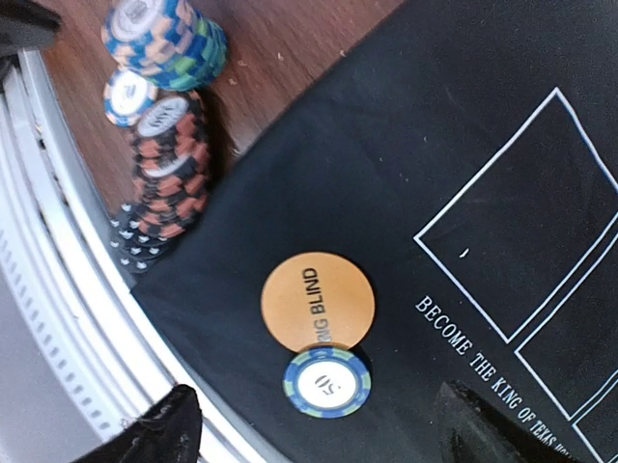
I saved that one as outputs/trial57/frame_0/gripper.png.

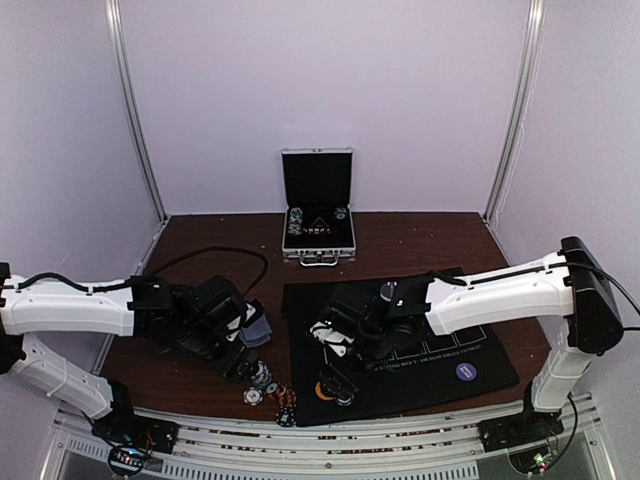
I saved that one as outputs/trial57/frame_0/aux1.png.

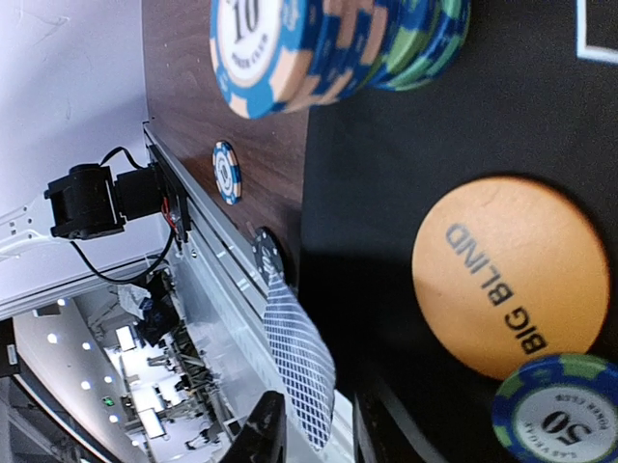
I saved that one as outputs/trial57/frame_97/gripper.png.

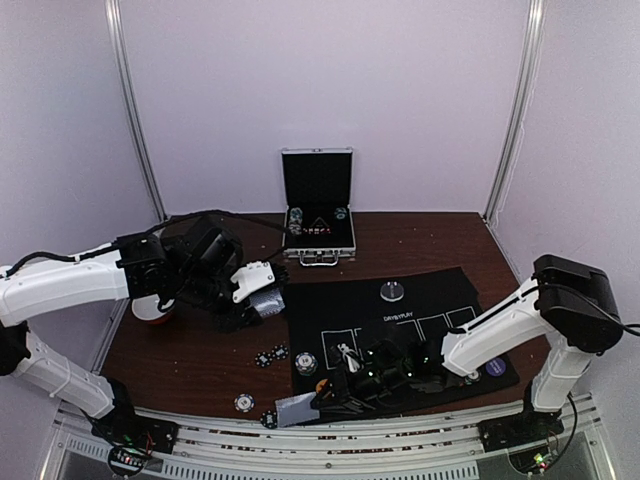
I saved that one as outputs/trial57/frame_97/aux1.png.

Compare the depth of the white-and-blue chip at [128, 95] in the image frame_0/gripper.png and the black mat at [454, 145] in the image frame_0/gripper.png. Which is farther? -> the white-and-blue chip
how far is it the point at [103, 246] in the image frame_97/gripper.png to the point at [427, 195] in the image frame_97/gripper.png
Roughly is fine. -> 0.69m
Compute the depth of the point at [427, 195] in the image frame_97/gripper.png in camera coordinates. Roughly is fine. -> 0.08m
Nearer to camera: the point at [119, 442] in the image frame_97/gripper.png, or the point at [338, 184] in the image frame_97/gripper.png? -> the point at [338, 184] in the image frame_97/gripper.png
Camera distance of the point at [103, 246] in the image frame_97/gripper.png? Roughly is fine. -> 0.59m
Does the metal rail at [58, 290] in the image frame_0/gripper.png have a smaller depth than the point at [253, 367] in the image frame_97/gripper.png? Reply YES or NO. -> YES
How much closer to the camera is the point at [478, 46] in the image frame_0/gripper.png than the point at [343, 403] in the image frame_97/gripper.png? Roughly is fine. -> 0.04m
